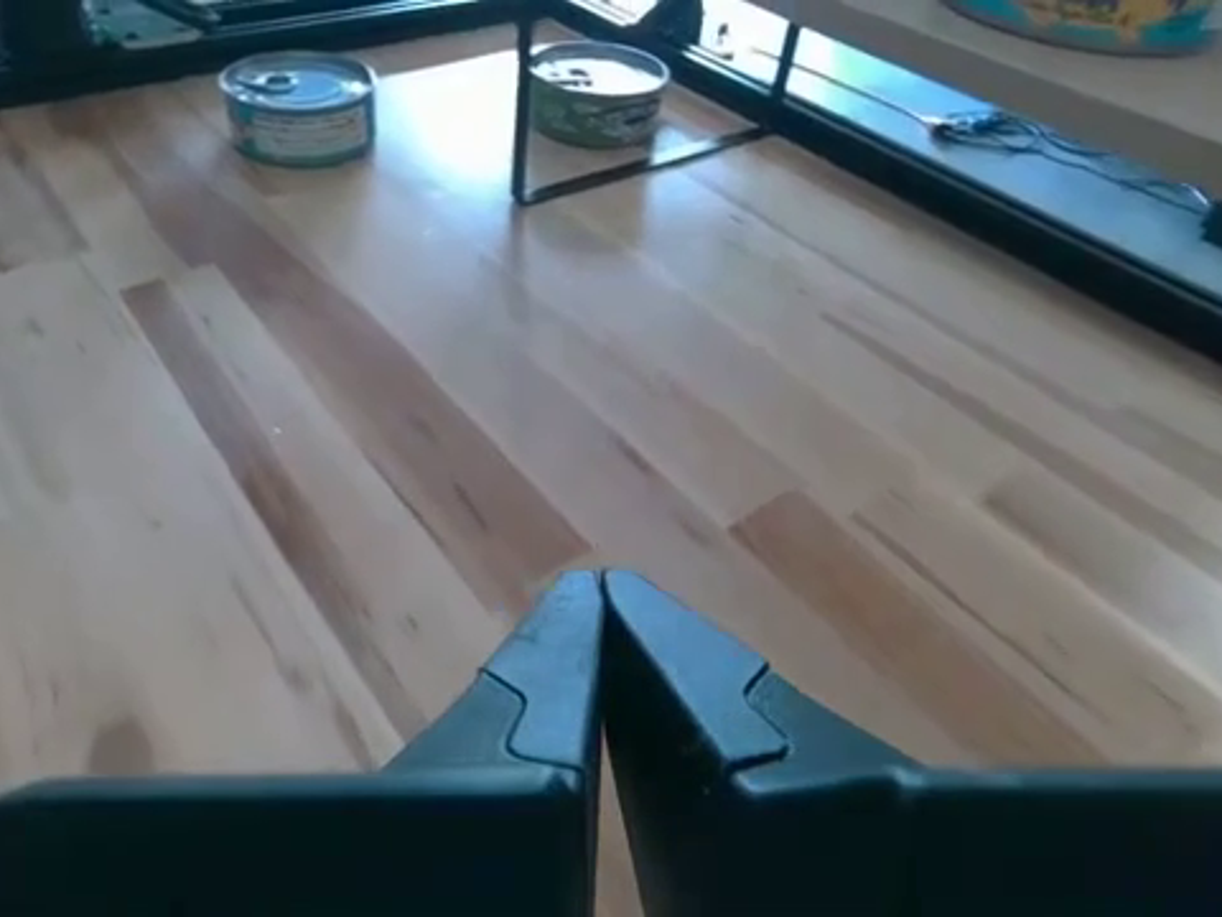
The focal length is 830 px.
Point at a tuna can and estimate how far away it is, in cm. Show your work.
Location: (296, 90)
Opposite edges: (227, 109), (372, 109)
Size in pixels = 372 - 227 = 145 px
True size ~ 7.8 cm
Depth = focal length * true size / size in pixels = 830 * 7.8 / 145 = 44.6 cm
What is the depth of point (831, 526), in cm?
29.7
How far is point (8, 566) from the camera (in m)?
0.259
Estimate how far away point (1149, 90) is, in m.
0.217
